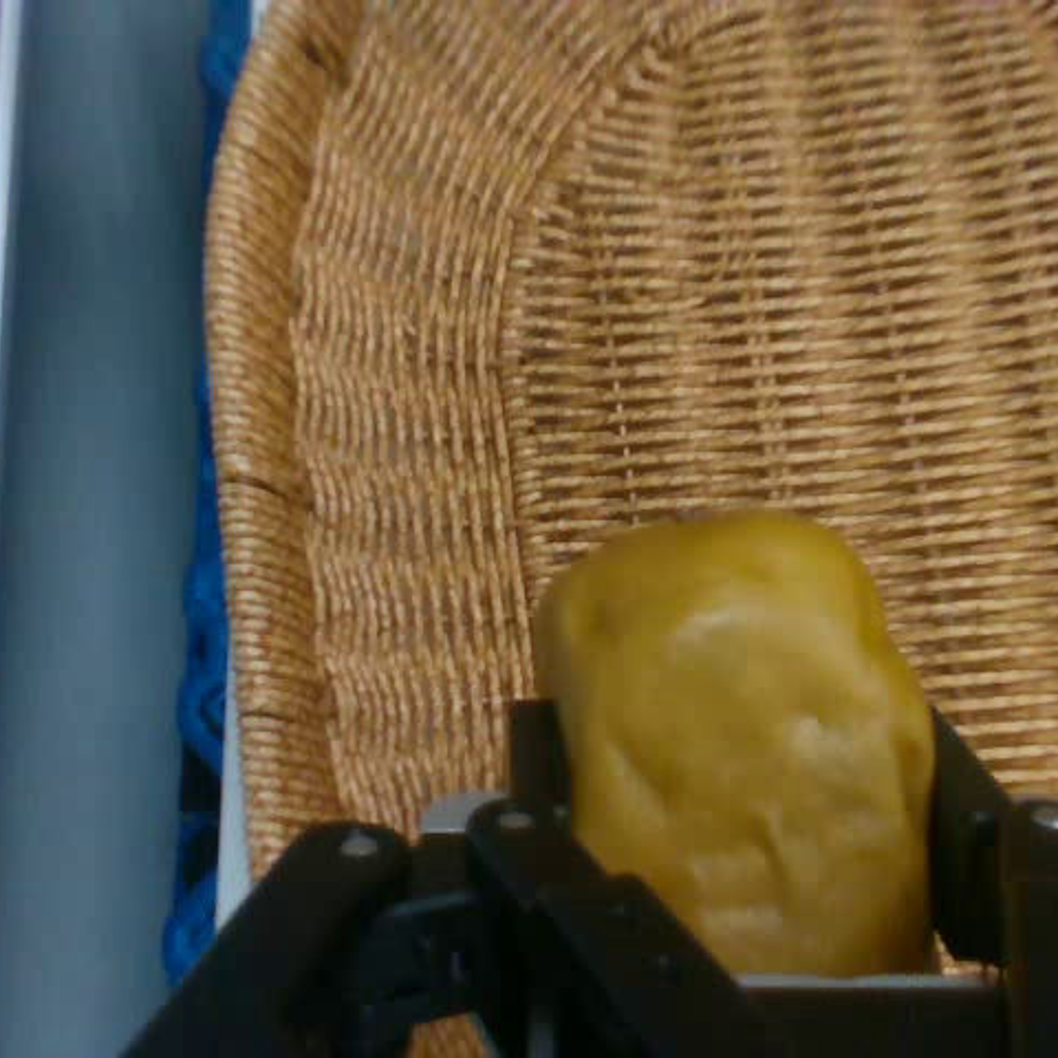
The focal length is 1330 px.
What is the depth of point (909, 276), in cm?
30.8
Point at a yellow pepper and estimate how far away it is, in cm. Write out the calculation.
Pixel: (748, 717)
Opposite edges: (572, 777), (930, 727)
Span in pixels = √((930 − 572)² + (777 − 727)²) = 361 px
Actual span ≈ 4.2 cm
Distance = focal length × actual span ÷ span in pixels = 1330 × 4.2 ÷ 361 = 15.5 cm
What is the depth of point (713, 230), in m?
0.320
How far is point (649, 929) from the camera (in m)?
0.109
